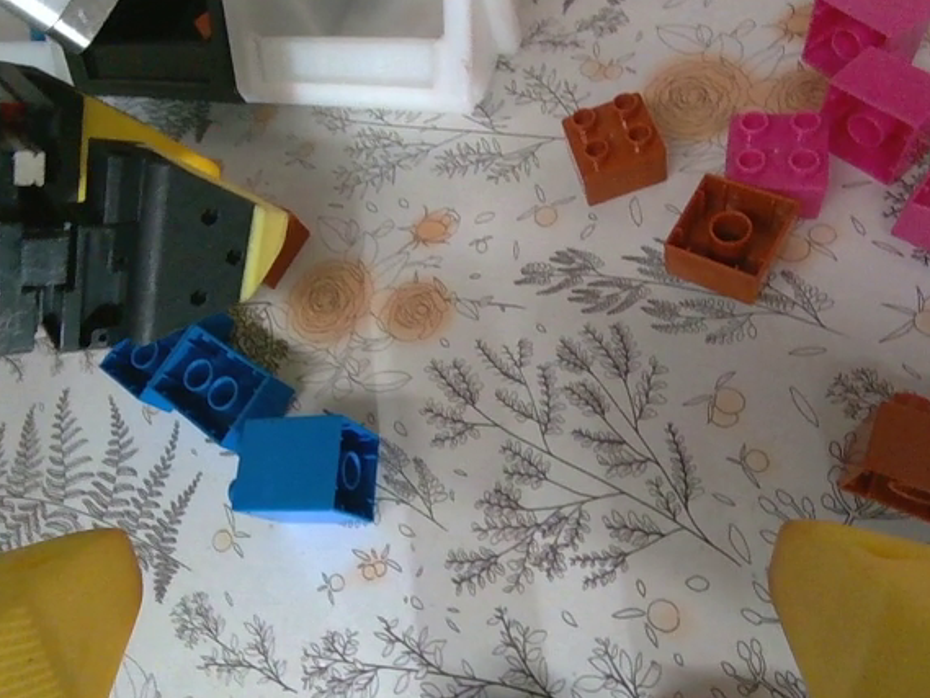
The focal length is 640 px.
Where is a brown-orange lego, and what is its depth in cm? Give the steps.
Location: (728, 237)
Edges: (703, 287), (752, 189)
Apparent size = √((752 − 703)² + (287 − 189)²) = 110 px
Actual size ≈ 3.5 cm
Depth = focal length × actual size ÷ apparent size = 640 × 3.5 ÷ 110 = 20.4 cm
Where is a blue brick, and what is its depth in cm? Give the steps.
Location: (306, 469)
Edges: (237, 469), (376, 469)
Apparent size = 376 − 237 = 139 px
Actual size ≈ 4.8 cm
Depth = focal length × actual size ÷ apparent size = 640 × 4.8 ÷ 139 = 22.1 cm
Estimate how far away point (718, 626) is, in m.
0.182
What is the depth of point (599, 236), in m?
0.246
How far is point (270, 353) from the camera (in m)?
0.272
